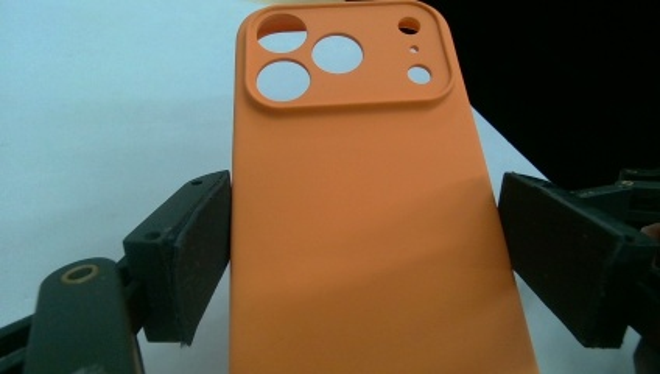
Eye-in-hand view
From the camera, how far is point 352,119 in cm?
roughly 9.4 cm

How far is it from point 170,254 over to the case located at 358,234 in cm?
roughly 4.4 cm

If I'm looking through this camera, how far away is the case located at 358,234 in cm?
roughly 8.6 cm

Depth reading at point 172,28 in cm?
roughly 25.9 cm

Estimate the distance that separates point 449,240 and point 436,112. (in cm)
roughly 3.6 cm

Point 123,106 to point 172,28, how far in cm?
roughly 10.0 cm

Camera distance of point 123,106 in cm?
roughly 19.3 cm

